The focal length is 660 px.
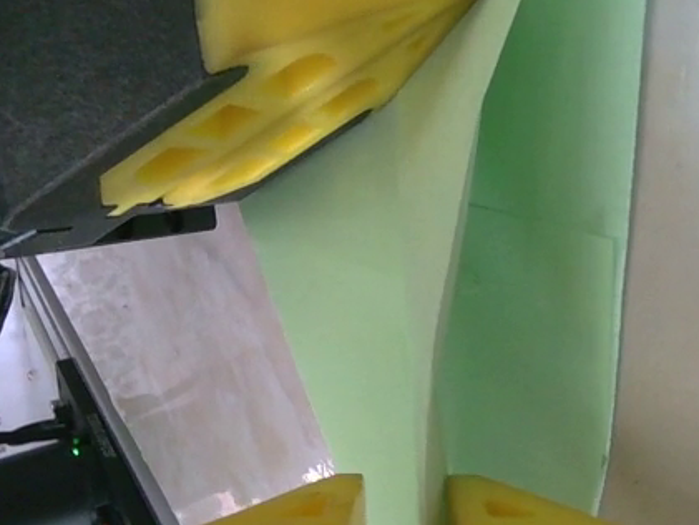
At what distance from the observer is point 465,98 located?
9.3 cm

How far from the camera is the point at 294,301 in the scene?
0.493 ft

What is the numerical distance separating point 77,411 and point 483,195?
1.291 ft

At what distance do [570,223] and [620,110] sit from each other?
0.053ft

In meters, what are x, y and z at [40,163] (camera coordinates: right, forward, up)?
(-0.036, 0.079, 0.012)

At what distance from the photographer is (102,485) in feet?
1.240

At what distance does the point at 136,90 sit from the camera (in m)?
0.074

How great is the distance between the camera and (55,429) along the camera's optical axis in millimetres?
396

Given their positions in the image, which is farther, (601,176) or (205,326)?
(205,326)

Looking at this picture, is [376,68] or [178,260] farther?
[178,260]

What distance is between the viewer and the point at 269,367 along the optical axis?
7.10 inches

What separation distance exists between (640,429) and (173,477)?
0.803 ft

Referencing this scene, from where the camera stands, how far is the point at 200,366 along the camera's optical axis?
232 millimetres

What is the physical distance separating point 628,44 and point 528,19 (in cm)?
1.5

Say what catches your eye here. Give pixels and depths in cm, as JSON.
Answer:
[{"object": "paper", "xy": [369, 303], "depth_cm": 12.7}]

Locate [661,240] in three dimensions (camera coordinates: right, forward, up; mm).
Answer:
(38, 76, 3)

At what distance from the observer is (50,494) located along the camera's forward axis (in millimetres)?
367
